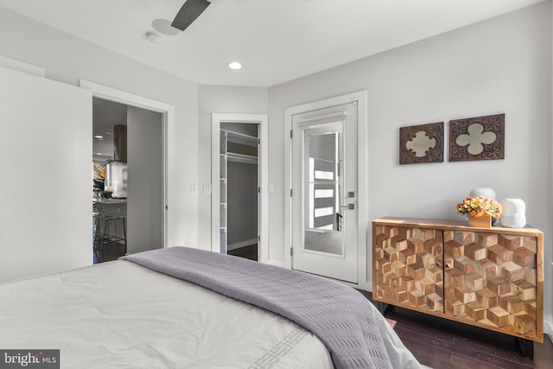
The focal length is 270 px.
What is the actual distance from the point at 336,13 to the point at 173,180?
252cm

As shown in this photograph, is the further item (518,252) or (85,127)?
(85,127)

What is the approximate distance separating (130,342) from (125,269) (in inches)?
33.7

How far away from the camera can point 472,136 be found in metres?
2.36

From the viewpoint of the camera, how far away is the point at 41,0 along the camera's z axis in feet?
6.79

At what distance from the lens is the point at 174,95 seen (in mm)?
3465

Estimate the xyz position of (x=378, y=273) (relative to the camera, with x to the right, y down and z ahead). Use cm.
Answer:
(90, 78, 240)

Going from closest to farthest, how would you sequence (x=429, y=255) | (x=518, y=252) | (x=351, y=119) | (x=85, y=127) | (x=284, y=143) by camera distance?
1. (x=518, y=252)
2. (x=429, y=255)
3. (x=85, y=127)
4. (x=351, y=119)
5. (x=284, y=143)

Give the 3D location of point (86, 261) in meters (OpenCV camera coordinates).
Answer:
(-1.77, 0.72, 2.54)

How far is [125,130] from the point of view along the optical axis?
18.7ft

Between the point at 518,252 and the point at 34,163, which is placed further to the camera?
the point at 34,163

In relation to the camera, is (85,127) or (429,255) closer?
(429,255)

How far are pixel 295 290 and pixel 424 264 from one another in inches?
57.5

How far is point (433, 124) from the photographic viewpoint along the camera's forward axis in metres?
2.55

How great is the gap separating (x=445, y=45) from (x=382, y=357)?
2.70 meters

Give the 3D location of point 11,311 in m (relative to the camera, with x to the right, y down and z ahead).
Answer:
(-1.02, 0.49, 1.05)

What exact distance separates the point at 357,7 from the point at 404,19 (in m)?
0.48

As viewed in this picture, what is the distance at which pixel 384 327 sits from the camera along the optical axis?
124 centimetres

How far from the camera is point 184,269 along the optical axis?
4.77 ft

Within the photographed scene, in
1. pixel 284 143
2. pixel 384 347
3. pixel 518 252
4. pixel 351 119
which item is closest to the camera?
pixel 384 347

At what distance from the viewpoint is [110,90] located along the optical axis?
111 inches

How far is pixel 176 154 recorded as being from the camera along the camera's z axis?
11.4ft

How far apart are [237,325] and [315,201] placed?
2.61 metres
